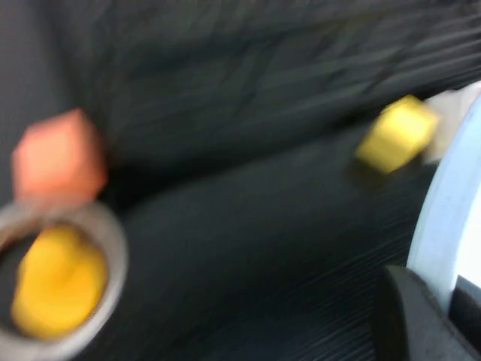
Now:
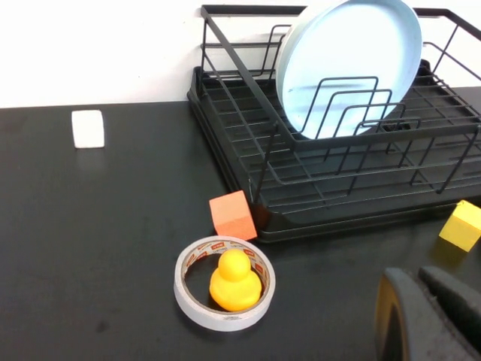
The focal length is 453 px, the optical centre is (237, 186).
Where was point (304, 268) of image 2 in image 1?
[177, 227]
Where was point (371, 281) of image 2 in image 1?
[265, 233]
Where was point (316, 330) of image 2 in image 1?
[188, 320]
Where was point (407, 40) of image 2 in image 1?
out of view
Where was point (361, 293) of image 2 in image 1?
[252, 253]
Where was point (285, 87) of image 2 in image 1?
out of view
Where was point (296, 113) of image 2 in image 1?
out of view
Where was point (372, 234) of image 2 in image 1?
[270, 161]
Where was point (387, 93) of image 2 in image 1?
out of view
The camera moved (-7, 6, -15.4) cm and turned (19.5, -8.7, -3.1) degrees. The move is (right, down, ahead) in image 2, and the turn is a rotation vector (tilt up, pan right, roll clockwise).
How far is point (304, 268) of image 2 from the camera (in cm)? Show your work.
Same point in image 1: (177, 227)
Lens distortion: small
Without the rotation = (177, 227) rotated by (-19.5, 8.7, 3.1) degrees = (238, 391)
Disparity in y = 391 - 268 = 123 px
Pixels from centre = 391 - 186 = 205 px
Depth = (focal length * move down - pixels from centre * move ahead) / disparity = (453 * 6 - 205 * (-15.4)) / 123 = (2718 - (-3157)) / 123 = 5875 / 123 = 47.8 cm
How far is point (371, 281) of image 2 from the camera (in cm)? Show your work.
Same point in image 1: (265, 233)
Lens distortion: small
Without the rotation = (265, 233) rotated by (-19.5, 8.7, 3.1) degrees = (335, 408)
Disparity in y = 408 - 281 = 127 px
Pixels from centre = 408 - 186 = 222 px
Depth = (focal length * move down - pixels from centre * move ahead) / disparity = (453 * 6 - 222 * (-15.4)) / 127 = (2718 - (-3418.8)) / 127 = 6136.8 / 127 = 48.3 cm
